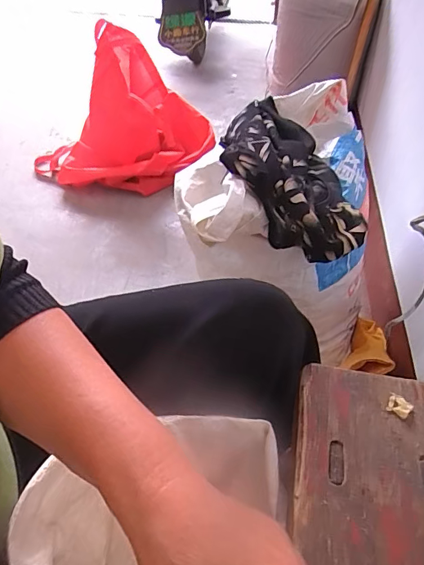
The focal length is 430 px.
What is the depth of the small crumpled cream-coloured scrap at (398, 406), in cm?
39.8
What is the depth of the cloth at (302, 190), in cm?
70.4
